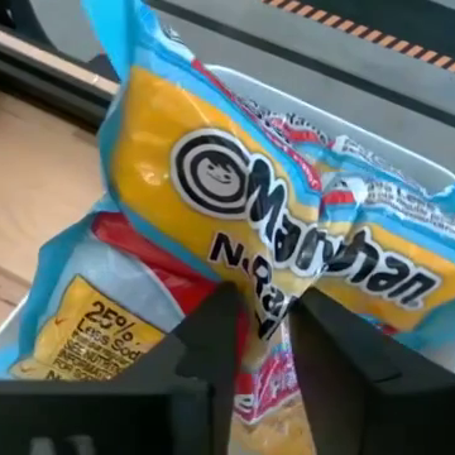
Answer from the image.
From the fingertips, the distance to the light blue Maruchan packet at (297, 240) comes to 2.5 centimetres.
